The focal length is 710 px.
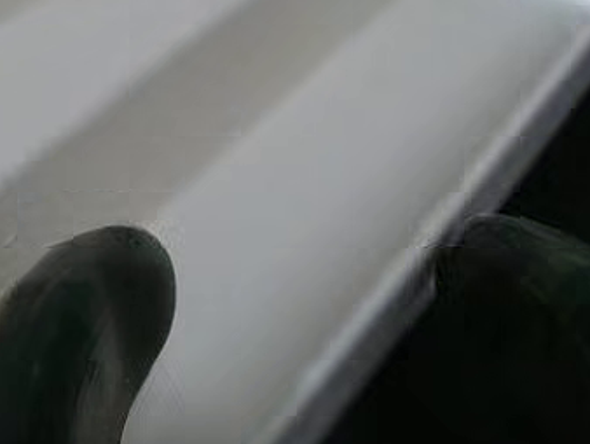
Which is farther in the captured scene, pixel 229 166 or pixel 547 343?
pixel 229 166

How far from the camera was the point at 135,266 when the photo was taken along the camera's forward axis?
0.284ft

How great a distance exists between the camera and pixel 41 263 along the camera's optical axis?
80 millimetres

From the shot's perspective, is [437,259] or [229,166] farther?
[229,166]

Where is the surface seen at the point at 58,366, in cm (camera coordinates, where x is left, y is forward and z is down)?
(2.1, 6.3, 1.3)

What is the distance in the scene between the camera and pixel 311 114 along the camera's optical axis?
17.1 centimetres

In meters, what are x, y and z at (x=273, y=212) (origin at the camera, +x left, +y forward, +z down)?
(0.005, 0.150, -0.002)

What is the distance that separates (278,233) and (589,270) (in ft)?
0.253

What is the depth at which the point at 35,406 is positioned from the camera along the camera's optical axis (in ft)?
0.193

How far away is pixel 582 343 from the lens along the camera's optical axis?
69 mm

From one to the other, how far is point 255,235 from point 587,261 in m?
0.078

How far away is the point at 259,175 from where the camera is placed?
157mm

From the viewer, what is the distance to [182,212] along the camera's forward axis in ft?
0.483

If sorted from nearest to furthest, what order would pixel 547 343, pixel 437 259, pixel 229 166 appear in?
pixel 547 343 < pixel 437 259 < pixel 229 166

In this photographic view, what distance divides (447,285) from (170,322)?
3.9cm

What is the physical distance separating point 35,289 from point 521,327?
5.3 centimetres

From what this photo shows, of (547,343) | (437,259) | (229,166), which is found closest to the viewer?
(547,343)

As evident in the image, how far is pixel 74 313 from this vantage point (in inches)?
2.73

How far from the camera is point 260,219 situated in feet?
0.487

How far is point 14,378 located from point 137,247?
0.032 m

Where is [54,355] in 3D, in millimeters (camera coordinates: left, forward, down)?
(22, 64, 12)
